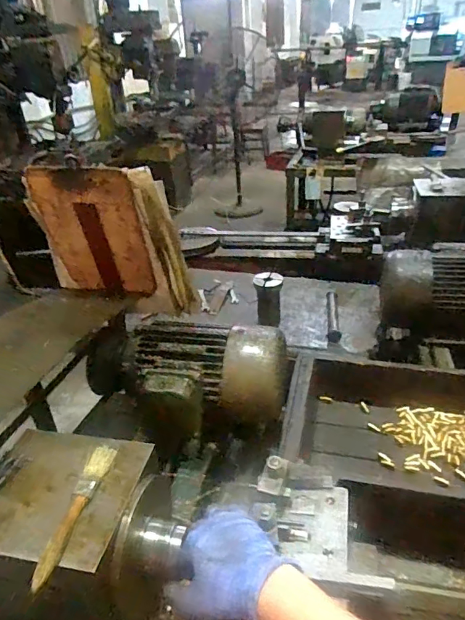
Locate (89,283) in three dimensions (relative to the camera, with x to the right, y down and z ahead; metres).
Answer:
(-0.303, -0.057, 0.979)

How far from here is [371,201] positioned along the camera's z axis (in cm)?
273.6

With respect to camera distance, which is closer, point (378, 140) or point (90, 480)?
point (90, 480)

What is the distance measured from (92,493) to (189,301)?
51.4 cm

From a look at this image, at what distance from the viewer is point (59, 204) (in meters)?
0.864

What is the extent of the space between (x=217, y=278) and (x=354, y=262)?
37.1 centimetres

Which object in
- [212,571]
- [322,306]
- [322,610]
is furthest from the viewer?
[322,306]

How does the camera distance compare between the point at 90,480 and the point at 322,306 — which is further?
the point at 322,306

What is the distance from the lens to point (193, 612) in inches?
16.12

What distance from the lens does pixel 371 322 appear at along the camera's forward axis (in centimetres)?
105.7

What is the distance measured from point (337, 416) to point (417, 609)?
413 mm

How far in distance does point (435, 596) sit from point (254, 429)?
469 millimetres

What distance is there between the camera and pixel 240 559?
1.352 feet

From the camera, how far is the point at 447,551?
2.164ft

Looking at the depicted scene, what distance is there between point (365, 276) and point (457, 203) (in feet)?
0.954

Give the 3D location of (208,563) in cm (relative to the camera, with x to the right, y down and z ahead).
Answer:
(-2.2, 23.0, 41.8)

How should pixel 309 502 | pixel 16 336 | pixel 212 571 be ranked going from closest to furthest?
pixel 212 571 < pixel 309 502 < pixel 16 336

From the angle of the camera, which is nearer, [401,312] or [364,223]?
[401,312]

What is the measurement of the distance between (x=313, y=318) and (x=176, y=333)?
40.3cm

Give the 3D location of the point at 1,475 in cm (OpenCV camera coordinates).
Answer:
(-25.1, 18.0, 50.2)

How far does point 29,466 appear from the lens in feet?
1.694

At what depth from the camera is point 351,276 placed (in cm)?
121.8

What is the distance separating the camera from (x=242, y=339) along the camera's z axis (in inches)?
30.18
